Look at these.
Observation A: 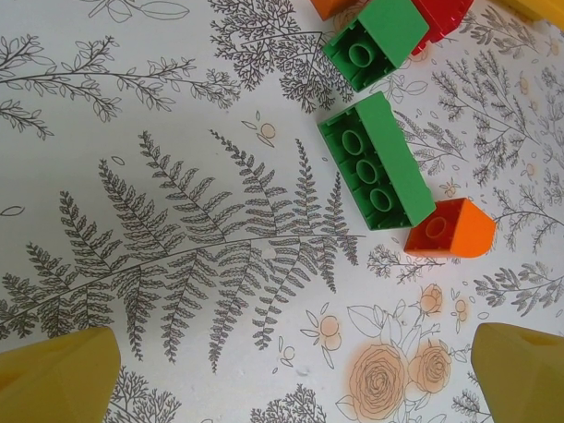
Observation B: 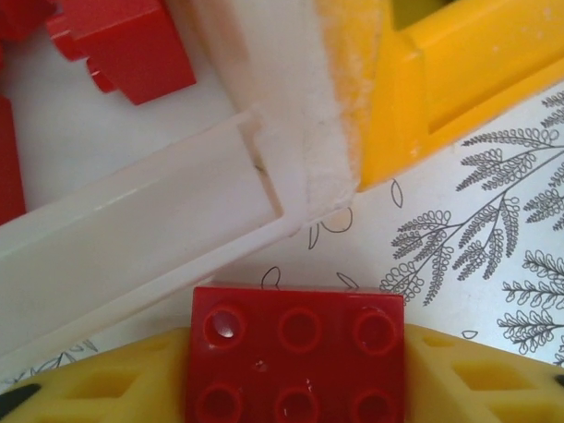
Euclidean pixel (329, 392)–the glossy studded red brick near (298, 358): 1.0cm
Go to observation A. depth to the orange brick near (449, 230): 18.3cm
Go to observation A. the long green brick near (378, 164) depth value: 17.0cm
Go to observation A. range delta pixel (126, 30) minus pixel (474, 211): -3.9cm
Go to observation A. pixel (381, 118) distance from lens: 16.4cm
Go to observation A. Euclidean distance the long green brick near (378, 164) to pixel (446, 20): 9.8cm
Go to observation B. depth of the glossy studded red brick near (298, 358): 7.8cm
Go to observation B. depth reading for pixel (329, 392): 7.7cm
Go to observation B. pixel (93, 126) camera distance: 10.3cm
